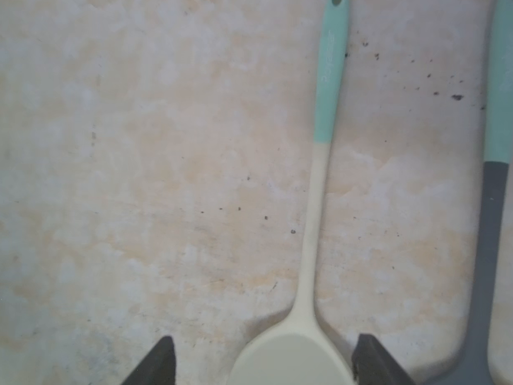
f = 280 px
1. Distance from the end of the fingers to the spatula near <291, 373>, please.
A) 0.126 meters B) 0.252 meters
A) 0.126 meters
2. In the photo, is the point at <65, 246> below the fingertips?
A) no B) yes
A) no
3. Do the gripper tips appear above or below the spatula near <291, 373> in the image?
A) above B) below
A) above
